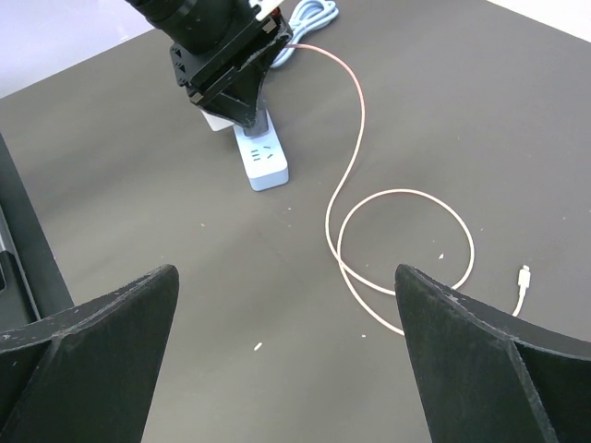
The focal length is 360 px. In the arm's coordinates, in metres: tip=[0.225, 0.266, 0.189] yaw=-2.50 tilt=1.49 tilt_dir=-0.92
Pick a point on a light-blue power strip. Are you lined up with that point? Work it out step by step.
Light-blue power strip: at (263, 157)
Going straight down, the gripper lands at: (305, 374)
Offset right in the picture ≈ -0.039 m
Offset up in the picture ≈ 0.212 m
Picture right, in the arm's axes = (cos(yaw), sin(yaw)) = (cos(-2.50), sin(-2.50)) = (-0.801, -0.598)
Picture up, in the arm's axes = (-sin(yaw), cos(yaw)) = (0.598, -0.801)
Move = offset right * picture right + offset up * picture up = -0.039 * (-0.801, -0.598) + 0.212 * (0.598, -0.801) = (0.158, -0.146) m
Target = tip + move = (0.225, 0.266) + (0.158, -0.146) = (0.383, 0.120) m
Length of the move = sqrt(0.158^2 + (-0.146)^2) = 0.215 m
Lined up (within 0.02 m)? 0.215 >= 0.02, so no
